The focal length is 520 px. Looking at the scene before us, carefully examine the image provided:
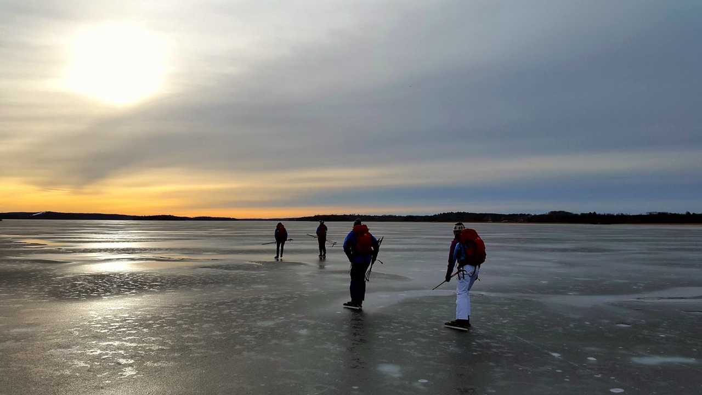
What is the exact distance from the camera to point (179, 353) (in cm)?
722

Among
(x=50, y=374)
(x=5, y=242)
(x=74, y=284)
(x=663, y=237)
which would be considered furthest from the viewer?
(x=663, y=237)

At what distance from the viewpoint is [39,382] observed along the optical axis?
5.91 meters

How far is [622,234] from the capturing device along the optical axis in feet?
218

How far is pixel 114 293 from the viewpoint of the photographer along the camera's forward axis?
12977mm

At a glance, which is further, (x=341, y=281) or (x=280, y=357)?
(x=341, y=281)

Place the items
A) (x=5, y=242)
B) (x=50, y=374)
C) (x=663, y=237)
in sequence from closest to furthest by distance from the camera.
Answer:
(x=50, y=374)
(x=5, y=242)
(x=663, y=237)

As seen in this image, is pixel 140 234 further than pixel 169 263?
Yes

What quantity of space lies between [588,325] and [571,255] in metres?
19.0

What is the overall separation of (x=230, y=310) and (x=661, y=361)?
770 centimetres

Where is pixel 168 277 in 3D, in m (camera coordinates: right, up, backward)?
(-5.80, -2.55, -16.52)

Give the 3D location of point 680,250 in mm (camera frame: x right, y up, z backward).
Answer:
(20497, -3288, -32344)

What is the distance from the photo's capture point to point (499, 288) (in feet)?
47.8

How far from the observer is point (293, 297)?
12625 millimetres

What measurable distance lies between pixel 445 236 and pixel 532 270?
3941 cm

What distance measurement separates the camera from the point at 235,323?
31.0ft

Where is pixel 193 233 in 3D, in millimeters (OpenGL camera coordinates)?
(-19518, -4515, -64438)

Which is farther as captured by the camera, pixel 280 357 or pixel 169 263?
pixel 169 263

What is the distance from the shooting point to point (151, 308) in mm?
10961

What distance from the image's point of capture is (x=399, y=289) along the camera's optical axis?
14234mm

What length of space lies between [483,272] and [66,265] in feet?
52.7

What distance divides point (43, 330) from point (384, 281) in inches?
379

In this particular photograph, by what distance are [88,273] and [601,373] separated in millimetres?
16438
